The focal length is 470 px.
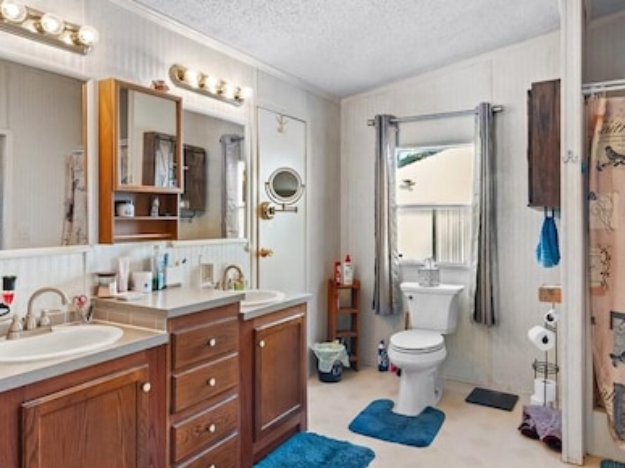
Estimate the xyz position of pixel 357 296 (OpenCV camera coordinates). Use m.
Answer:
(0.40, 0.54, 4.16)

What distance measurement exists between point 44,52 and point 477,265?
9.82 feet

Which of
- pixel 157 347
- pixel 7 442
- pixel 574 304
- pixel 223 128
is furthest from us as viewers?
pixel 223 128

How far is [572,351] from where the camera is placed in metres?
2.54

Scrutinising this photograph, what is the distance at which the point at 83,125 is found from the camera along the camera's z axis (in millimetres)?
2146

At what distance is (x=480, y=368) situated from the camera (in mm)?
3659

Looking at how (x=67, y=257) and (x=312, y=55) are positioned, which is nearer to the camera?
(x=67, y=257)

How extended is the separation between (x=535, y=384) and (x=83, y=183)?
2965mm

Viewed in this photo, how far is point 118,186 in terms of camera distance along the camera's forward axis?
2.22 m

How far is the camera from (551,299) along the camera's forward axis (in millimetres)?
2692

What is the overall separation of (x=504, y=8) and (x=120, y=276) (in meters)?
2.70

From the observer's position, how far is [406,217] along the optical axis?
13.1ft

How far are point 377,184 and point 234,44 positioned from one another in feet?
5.37

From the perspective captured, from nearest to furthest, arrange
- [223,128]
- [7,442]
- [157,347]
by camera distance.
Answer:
[7,442]
[157,347]
[223,128]

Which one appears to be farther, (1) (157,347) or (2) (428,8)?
(2) (428,8)

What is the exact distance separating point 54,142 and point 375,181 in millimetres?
2546

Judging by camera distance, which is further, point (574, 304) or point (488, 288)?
point (488, 288)

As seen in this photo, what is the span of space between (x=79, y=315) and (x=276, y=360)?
1.04 metres

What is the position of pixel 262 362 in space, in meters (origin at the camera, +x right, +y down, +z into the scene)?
(-0.26, 0.68, 2.52)

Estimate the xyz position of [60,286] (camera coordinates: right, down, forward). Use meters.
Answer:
(-1.10, 0.23, 2.09)

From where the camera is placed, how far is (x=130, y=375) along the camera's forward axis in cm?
181

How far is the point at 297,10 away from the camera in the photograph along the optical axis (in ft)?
8.53

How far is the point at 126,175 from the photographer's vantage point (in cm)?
228
